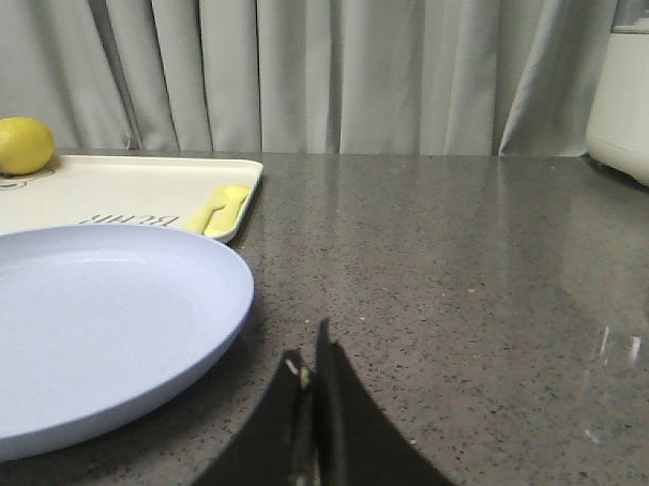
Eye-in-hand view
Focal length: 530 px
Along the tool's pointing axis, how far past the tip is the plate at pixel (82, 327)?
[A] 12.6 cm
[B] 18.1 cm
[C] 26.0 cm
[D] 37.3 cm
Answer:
B
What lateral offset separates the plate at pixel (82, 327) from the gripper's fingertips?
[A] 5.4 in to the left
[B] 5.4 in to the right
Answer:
A
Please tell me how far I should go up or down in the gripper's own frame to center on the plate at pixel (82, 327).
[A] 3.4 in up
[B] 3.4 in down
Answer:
B
